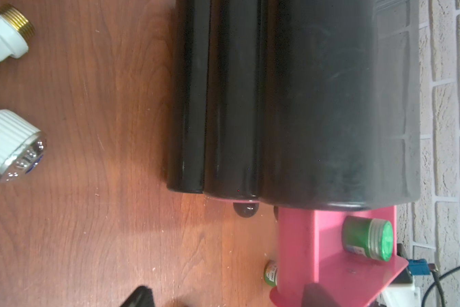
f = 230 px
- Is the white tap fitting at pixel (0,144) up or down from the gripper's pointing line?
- Up.
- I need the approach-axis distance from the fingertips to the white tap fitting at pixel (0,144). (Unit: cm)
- 5.8 centimeters.
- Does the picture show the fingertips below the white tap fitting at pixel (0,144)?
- Yes.
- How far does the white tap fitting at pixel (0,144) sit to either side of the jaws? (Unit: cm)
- 13.2 centimeters left.
